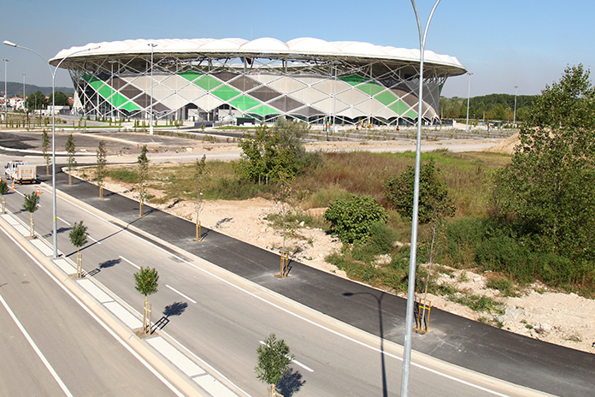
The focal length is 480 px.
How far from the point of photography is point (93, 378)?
980 cm

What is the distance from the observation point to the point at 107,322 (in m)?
12.5

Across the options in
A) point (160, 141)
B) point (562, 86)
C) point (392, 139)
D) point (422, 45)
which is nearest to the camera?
point (422, 45)

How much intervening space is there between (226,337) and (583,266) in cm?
1241

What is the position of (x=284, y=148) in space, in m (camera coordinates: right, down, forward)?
(-0.89, -3.29, 31.26)

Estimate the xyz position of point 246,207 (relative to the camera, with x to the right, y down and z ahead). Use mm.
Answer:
(-3020, 502, 28319)

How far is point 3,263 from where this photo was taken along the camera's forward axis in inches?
663

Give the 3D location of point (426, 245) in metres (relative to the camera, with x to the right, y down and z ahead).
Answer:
(4.93, 1.76, 18.95)

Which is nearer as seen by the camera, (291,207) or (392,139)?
(291,207)

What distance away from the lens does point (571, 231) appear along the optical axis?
17.3 metres

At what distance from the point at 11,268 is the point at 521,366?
1575cm

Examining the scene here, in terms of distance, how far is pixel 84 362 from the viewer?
10.4m

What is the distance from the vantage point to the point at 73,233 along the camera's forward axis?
649 inches

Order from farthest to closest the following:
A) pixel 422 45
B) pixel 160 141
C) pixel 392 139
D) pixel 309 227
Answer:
pixel 392 139, pixel 160 141, pixel 309 227, pixel 422 45

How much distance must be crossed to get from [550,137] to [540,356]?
30.7 feet

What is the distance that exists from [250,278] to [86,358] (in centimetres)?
668

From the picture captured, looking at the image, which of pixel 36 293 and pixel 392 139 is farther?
pixel 392 139

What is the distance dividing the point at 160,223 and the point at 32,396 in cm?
1474

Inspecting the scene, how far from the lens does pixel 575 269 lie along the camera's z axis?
16971 mm

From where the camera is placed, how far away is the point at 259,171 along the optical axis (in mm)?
31463

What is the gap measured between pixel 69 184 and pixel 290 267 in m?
21.6

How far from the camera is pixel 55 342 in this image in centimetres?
1122
